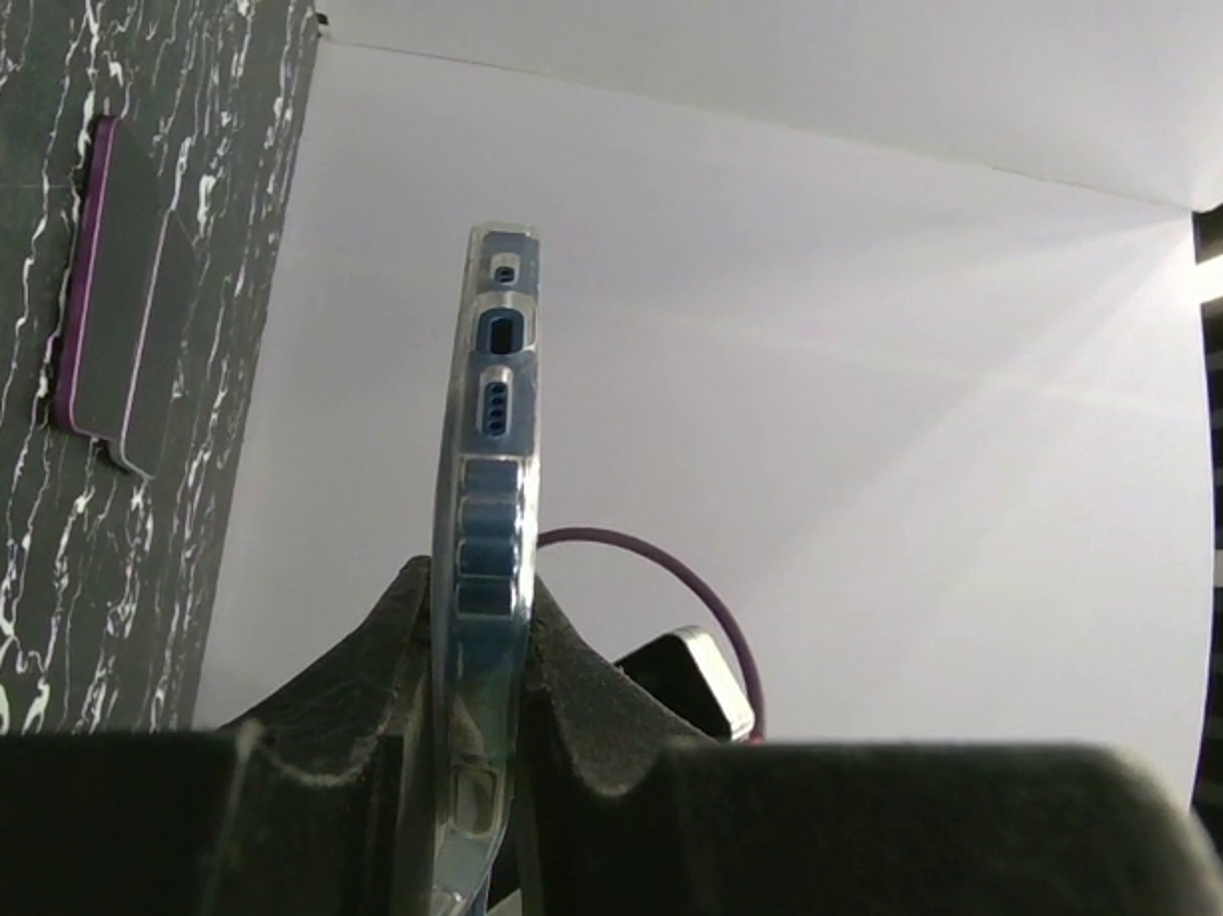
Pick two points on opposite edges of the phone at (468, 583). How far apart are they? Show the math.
Actual span ≈ 1.2 cm
Edge pixels: (432, 581), (532, 587)
Apparent span = √((532 - 432)² + (587 - 581)²) = 100 px
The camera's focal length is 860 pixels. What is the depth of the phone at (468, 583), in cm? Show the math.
Distance from the camera = focal length · actual span / apparent span = 860 · 1.2 / 100 = 10.3 cm
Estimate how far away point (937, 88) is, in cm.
80.5
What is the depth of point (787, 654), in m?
0.815
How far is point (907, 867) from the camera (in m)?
0.031
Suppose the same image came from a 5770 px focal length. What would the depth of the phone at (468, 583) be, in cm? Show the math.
Distance from the camera = focal length · actual span / apparent span = 5770 · 1.2 / 100 = 69.2 cm
